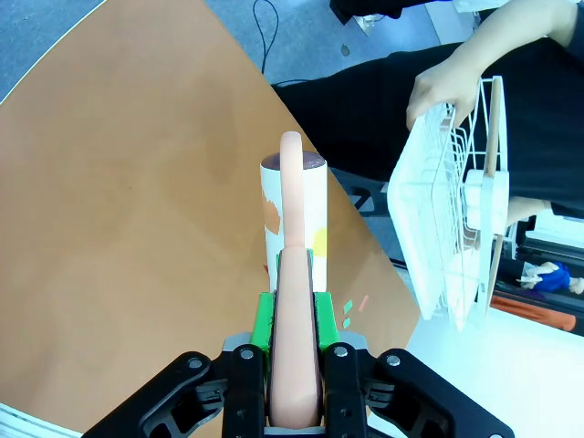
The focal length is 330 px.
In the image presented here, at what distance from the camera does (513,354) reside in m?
1.321

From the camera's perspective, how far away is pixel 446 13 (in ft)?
8.466

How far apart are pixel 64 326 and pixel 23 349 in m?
0.066

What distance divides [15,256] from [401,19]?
2.847 metres

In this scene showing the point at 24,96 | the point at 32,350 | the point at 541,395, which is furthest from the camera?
the point at 541,395

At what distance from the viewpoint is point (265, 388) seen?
104 millimetres

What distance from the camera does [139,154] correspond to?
1.192ft

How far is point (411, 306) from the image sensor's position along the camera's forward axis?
38.39 inches

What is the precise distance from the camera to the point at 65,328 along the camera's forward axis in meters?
0.320

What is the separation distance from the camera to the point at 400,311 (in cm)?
92.2

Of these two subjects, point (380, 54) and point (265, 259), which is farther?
point (380, 54)

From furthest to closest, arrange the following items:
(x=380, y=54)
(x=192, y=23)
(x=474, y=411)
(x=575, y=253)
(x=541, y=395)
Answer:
(x=575, y=253)
(x=380, y=54)
(x=541, y=395)
(x=192, y=23)
(x=474, y=411)

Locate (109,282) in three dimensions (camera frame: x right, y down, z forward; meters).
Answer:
(-0.221, 0.071, 0.357)

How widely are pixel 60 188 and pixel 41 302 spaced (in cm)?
13.4

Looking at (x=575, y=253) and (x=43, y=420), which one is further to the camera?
(x=575, y=253)

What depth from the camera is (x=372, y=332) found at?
0.824 meters

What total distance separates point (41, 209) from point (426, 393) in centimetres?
38.0

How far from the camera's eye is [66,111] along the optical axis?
11.47 inches

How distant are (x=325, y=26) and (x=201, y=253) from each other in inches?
67.04

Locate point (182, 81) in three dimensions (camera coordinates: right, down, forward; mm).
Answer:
(-139, -184, 385)

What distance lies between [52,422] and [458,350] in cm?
172.4

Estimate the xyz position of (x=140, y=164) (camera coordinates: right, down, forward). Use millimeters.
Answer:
(-181, -72, 367)
